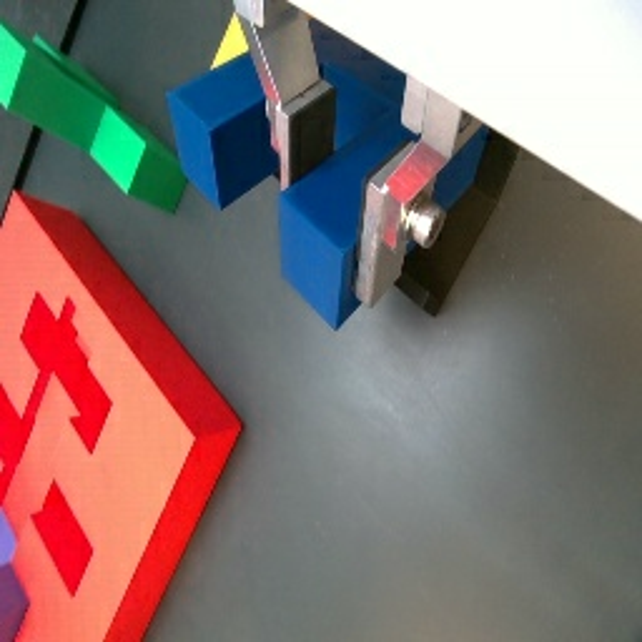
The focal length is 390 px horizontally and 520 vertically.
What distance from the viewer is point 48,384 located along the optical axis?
0.976ft

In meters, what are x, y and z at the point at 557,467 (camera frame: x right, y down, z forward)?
(0.125, 0.055, 0.199)

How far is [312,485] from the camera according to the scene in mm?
254

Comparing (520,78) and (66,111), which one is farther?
(66,111)

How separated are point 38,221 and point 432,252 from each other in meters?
0.290

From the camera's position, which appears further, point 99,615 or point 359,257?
point 99,615

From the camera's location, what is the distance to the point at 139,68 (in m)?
0.335

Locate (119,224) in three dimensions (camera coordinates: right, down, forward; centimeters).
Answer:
(-16.7, -6.4, 33.7)

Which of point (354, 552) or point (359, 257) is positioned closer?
point (359, 257)

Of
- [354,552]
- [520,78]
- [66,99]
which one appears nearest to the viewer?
[520,78]

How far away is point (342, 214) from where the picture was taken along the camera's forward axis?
146 mm

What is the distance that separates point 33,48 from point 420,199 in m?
0.272

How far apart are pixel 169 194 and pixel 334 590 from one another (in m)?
0.241

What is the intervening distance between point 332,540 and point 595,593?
0.453ft

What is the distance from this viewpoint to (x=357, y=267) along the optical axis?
0.144 m

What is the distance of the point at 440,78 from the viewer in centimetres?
7.1

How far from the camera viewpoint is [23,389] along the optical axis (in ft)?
0.963

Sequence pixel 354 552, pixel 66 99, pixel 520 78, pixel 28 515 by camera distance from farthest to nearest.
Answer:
pixel 28 515, pixel 66 99, pixel 354 552, pixel 520 78

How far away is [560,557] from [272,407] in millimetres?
175

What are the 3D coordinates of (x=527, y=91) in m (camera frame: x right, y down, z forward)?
(0.034, -0.028, 0.062)

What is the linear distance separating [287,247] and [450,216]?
10.8 centimetres

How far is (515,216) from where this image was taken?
21.3cm

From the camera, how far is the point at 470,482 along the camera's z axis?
21.6cm
